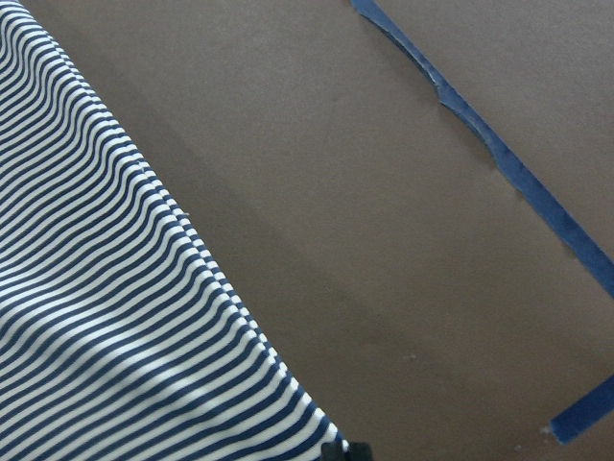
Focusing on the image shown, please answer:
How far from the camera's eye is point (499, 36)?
0.716 feet

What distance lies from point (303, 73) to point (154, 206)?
0.341 ft

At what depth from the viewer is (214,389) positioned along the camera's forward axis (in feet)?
0.537

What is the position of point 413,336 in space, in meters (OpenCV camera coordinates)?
(0.047, 0.047, 0.196)

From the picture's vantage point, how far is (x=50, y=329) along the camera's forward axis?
181mm

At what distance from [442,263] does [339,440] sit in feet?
0.297

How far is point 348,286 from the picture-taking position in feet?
0.672

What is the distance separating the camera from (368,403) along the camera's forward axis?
19.3 centimetres

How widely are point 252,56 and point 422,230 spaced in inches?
5.06

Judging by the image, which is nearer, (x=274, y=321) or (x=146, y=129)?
(x=274, y=321)

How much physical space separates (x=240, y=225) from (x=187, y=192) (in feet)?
0.111

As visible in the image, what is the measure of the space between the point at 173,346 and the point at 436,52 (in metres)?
0.184

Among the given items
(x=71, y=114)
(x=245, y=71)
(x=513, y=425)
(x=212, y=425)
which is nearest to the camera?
(x=212, y=425)

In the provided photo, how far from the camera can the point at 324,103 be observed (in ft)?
0.739

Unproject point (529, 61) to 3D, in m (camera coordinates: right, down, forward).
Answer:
(0.106, -0.080, 0.213)

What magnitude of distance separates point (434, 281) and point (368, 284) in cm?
2.9

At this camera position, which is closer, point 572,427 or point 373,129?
point 572,427

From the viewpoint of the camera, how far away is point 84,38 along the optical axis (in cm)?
25.6

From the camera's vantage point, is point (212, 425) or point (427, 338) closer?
point (212, 425)

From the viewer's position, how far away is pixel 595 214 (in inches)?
7.66

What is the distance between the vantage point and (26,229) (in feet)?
0.674

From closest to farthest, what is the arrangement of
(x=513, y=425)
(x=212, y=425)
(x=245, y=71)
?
(x=212, y=425), (x=513, y=425), (x=245, y=71)

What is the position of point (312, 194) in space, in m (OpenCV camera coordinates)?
(0.002, -0.017, 0.217)
